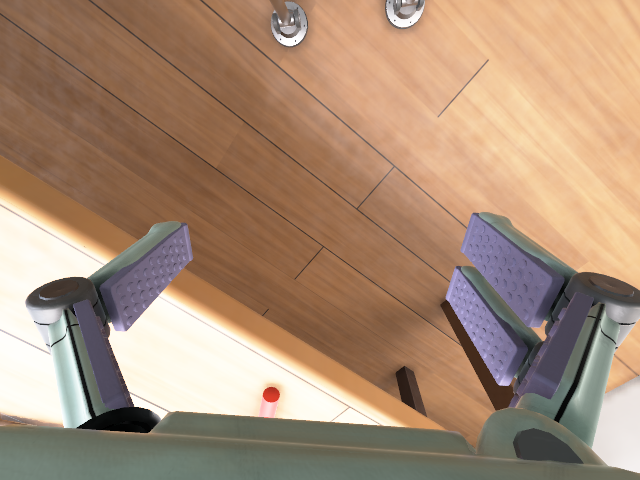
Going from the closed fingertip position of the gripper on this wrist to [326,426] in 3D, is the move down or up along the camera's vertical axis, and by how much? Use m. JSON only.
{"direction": "down", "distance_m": 0.022}

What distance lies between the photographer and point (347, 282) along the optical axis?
1094mm

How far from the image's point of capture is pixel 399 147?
34.74 inches

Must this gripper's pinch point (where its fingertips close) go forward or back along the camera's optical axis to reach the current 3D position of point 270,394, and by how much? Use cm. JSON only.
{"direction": "forward", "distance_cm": 13.9}

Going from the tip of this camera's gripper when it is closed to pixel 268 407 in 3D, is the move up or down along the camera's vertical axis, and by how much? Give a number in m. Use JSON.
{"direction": "down", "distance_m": 0.150}

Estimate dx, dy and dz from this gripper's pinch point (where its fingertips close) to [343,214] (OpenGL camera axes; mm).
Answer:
(78, 91, -851)

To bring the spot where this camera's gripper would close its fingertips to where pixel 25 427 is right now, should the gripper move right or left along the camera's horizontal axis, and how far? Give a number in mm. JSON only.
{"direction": "left", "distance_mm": 37}

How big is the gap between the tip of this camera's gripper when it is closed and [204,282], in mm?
179

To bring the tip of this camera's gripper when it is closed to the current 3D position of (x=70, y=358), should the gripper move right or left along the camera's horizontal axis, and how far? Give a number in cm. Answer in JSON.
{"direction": "left", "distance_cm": 5.8}

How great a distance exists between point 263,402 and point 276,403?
1.2cm

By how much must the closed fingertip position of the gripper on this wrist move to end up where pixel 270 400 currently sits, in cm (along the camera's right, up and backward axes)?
(-4.7, -14.3, -13.4)

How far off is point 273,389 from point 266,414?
22 mm

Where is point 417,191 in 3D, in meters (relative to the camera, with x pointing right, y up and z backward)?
(0.316, 0.157, -0.936)

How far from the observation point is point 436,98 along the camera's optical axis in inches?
32.37

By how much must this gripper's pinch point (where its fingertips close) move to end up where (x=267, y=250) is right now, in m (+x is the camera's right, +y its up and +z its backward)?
(-0.193, -0.034, -0.923)

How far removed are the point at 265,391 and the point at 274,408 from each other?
17 millimetres

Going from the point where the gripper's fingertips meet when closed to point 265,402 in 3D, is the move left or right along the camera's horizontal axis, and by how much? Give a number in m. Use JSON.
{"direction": "left", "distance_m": 0.051}

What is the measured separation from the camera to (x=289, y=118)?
86.3 centimetres

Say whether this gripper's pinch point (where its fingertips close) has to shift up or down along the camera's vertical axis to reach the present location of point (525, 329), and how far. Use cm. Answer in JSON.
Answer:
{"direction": "down", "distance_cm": 2.6}

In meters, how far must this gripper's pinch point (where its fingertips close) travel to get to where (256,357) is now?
0.176
